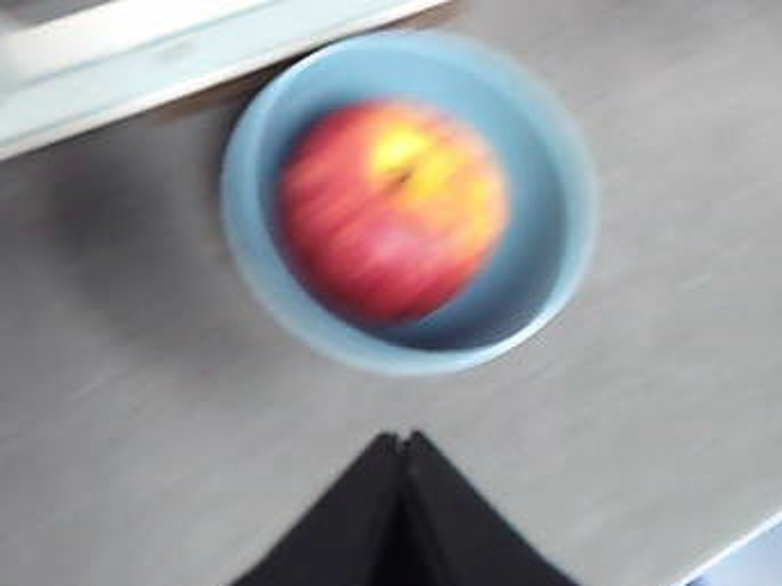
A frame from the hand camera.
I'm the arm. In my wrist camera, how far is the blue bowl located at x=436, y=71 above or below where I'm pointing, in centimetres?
up: 0.4 centimetres

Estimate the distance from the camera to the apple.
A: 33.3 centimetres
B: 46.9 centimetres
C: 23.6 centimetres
A: 33.3 centimetres

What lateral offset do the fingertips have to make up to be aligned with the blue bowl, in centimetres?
right: 1.3 centimetres

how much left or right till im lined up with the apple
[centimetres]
left: 0.3 centimetres

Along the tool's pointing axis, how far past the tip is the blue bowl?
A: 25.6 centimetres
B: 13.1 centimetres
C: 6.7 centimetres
A: 25.6 centimetres

